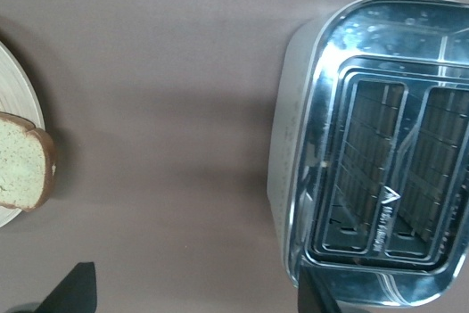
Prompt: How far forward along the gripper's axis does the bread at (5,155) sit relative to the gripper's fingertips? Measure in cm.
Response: 25.8

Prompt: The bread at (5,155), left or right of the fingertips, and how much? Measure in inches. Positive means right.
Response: -9.9

